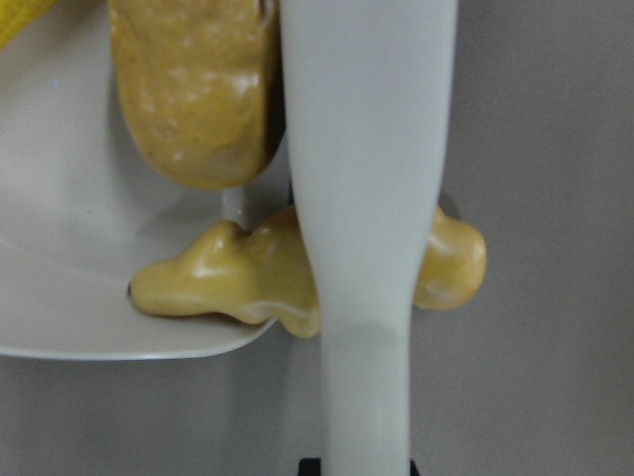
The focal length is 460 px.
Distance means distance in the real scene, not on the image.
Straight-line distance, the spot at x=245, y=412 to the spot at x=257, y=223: 3.6 in.
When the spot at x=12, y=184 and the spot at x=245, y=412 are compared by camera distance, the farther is the spot at x=245, y=412.
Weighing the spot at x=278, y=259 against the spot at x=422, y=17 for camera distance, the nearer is the spot at x=422, y=17.
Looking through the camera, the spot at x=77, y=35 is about 6.8 in away.
